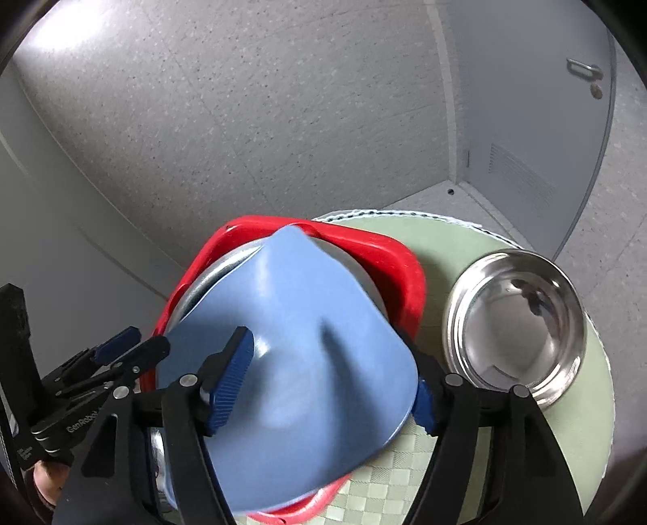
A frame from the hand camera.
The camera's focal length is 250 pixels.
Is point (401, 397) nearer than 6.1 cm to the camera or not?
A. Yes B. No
B
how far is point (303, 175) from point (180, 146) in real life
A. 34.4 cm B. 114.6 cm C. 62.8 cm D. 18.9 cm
C
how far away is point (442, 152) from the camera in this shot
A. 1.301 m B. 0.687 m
A
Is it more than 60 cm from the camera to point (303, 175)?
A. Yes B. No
A
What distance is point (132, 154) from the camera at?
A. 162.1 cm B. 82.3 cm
B
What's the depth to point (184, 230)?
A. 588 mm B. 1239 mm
B
